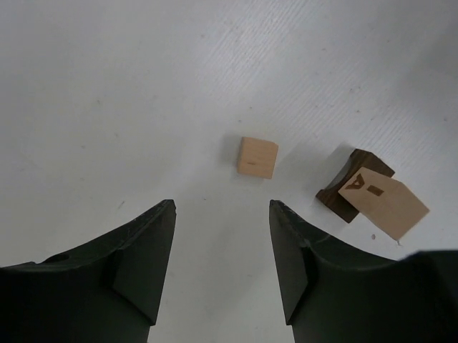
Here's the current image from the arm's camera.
1. Of the two objects the tan cube at <258, 153> and the dark brown block at <360, 158>, which is at the smaller distance from the gripper's fingertips?
the tan cube
2. Is the light tan block at <382, 198> close enough for the gripper's fingertips, given they can travel 20 centimeters at most?
yep
